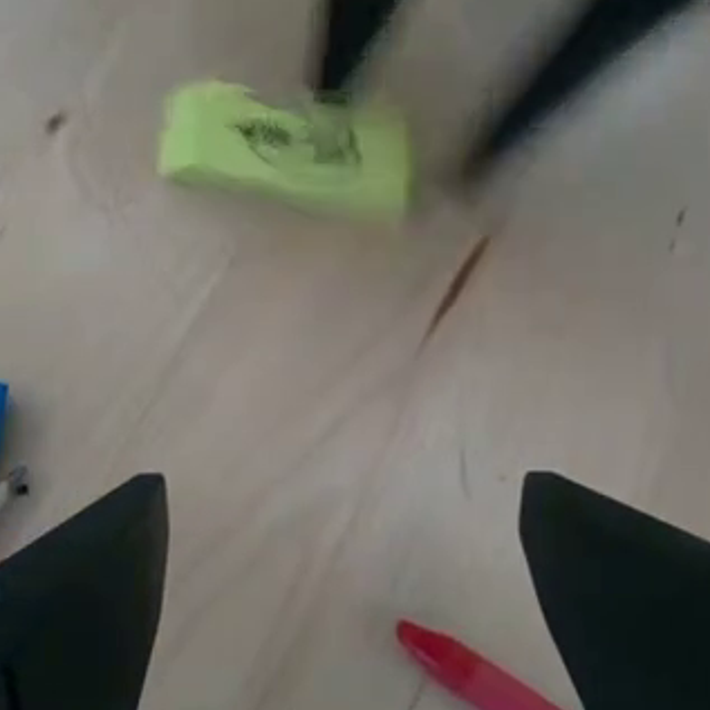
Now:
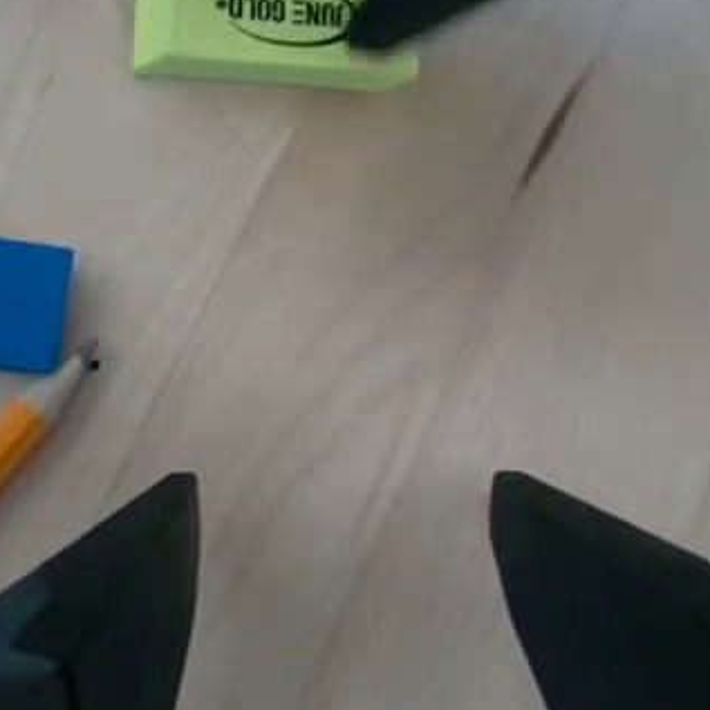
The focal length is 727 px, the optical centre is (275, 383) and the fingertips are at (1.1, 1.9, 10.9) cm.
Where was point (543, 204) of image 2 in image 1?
[452, 346]
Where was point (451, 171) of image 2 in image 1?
[369, 310]
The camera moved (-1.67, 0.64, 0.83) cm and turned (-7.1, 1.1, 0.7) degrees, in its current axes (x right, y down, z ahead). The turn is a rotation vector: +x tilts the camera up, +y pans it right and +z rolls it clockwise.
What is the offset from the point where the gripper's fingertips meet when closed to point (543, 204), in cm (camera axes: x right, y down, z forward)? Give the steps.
Match in image 1: (452, 346)
Lens distortion: small
Corrected for the turn = (452, 346) rotated by (7.1, -1.1, -0.7) degrees = (439, 253)
Disparity in x = 439 - 543 = -104 px
Pixels from centre = 439 - 275 = 164 px
Depth = (focal length * move right - pixels from centre * move ahead) / disparity = (727 * (-1.67) - 164 * 0.83) / (-104) = (-1214.09 - 136.12) / (-104) = -1350.21 / (-104) = 13.0 cm
Right of the camera = (x - centre x) * depth / focal length = (543 - 275) * 13.0 / 727 = 4.8 cm
Down from the camera = (y - centre y) * depth / focal length = (204 - 383) * 13.0 / 727 = -3.2 cm
Offset = (right, down, depth) - fingertips = (4.8, -3.2, 13.0) - (1.1, 1.9, 10.9) = (3.7, -5.1, 2.1) cm
Between the fingers? no
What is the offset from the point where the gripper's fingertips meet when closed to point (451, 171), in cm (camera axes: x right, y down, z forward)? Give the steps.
Match in image 1: (369, 310)
Lens distortion: small
Corrected for the turn = (369, 310) rotated by (7.1, -1.1, -0.7) degrees = (355, 217)
Disparity in x = 355 - 451 = -96 px
Pixels from centre = 355 - 275 = 80 px
Depth = (focal length * move right - pixels from centre * move ahead) / disparity = (727 * (-1.67) - 80 * 0.83) / (-96) = (-1214.09 - 66.4) / (-96) = -1280.49 / (-96) = 13.3 cm
Right of the camera = (x - centre x) * depth / focal length = (451 - 275) * 13.3 / 727 = 3.2 cm
Down from the camera = (y - centre y) * depth / focal length = (171 - 383) * 13.3 / 727 = -3.9 cm
Offset = (right, down, depth) - fingertips = (3.2, -3.9, 13.3) - (1.1, 1.9, 10.9) = (2.1, -5.8, 2.4) cm
Between the fingers? no
